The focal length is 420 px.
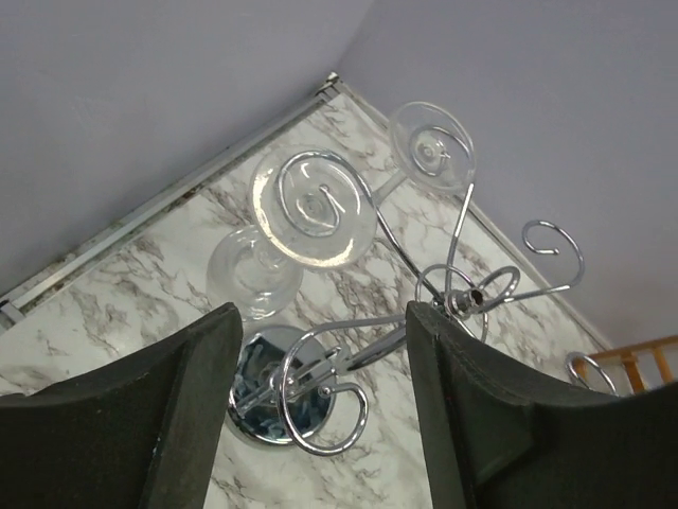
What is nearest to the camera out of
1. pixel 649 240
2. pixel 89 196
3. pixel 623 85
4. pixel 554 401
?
pixel 554 401

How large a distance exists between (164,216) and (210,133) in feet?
0.424

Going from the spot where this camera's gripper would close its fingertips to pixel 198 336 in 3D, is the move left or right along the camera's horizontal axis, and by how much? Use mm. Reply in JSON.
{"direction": "left", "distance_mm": 31}

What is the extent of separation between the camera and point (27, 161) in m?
0.321

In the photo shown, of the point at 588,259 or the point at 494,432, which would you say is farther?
the point at 588,259

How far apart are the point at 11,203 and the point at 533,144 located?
71.1 centimetres

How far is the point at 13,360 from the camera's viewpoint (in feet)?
1.303

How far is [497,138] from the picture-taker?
2.371ft

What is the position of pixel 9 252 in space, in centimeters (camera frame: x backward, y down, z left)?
(-39.6, -0.7, 32.2)

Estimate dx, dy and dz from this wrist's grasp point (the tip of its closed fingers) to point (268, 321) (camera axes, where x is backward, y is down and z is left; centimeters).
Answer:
(-37.5, 5.9, 8.7)

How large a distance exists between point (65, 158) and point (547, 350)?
77.4cm

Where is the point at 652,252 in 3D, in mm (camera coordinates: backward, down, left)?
(-704, -12, -530)

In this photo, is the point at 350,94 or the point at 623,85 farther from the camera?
the point at 350,94

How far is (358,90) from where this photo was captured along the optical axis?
806mm

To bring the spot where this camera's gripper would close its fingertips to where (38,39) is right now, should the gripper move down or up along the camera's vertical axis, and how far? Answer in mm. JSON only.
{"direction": "up", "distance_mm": 153}

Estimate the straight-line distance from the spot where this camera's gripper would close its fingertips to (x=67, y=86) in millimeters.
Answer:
282

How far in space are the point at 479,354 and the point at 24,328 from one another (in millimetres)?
475

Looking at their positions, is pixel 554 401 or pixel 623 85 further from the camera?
pixel 623 85

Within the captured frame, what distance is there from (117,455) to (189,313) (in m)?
0.447

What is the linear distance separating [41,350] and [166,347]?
1.344 ft

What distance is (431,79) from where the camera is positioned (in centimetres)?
71.9

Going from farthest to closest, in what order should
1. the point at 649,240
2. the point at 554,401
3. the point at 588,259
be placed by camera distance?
the point at 588,259, the point at 649,240, the point at 554,401

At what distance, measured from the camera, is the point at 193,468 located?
10.3 centimetres

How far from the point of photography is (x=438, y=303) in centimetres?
24.6

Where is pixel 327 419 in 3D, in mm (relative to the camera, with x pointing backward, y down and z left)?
(-508, 195, 18)

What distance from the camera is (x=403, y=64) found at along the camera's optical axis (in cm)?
73.0

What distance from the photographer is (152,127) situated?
0.429m
